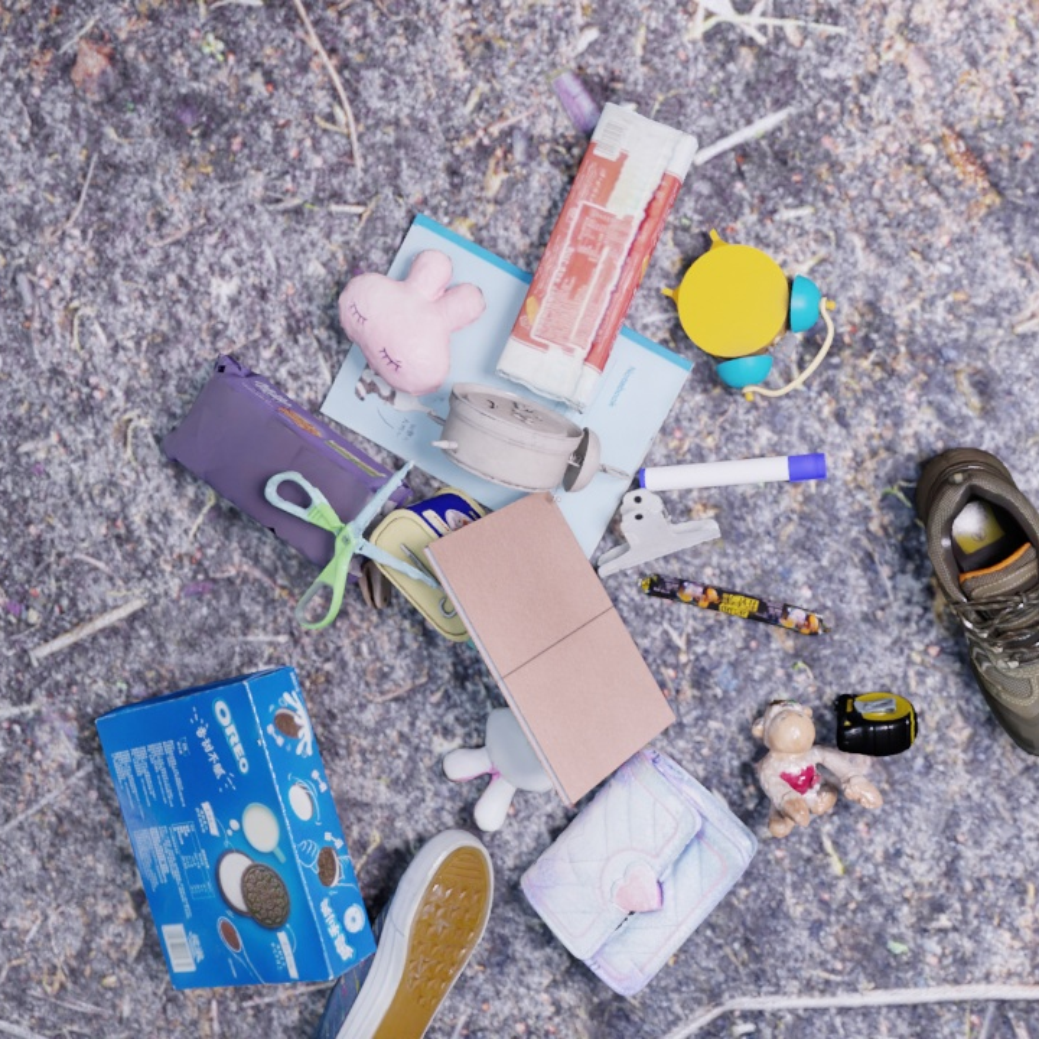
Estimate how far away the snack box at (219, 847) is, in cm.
105.0
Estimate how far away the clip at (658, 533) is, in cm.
101.6
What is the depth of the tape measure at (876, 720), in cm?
98.6
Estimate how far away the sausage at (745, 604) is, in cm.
102.1
